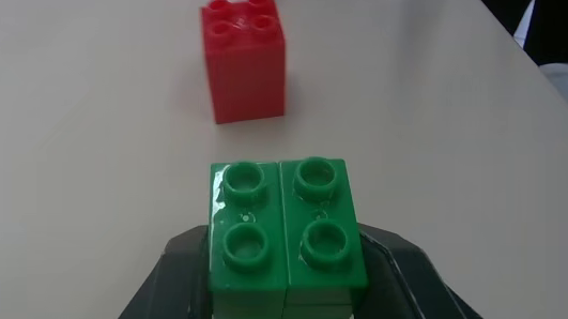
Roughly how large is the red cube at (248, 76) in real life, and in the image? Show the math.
Actual span: about 4.4 cm
Endpoints: (238, 2), (254, 118)
Apparent span = sqrt((254 - 238)^2 + (118 - 2)^2) = 117 px
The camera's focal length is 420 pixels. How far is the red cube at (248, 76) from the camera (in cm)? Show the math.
Depth = focal length * actual span / apparent span = 420 * 4.4 / 117 = 15.8 cm
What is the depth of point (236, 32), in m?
0.155
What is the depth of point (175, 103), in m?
0.185
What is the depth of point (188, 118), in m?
0.180
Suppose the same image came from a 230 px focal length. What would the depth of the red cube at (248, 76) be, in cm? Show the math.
Depth = focal length * actual span / apparent span = 230 * 4.4 / 117 = 8.6 cm
